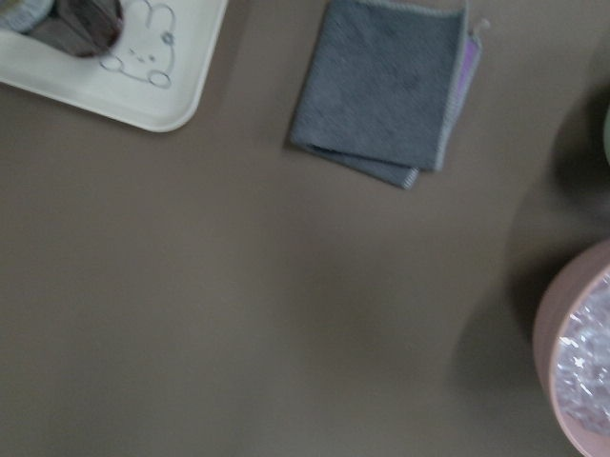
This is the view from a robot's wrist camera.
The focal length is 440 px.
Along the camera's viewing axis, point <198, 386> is 42.1 cm out.
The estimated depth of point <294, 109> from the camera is 37.0 cm.
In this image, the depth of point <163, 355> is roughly 41.6 cm.
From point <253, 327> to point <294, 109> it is 20.0 cm.
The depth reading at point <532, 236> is 38.5 cm.
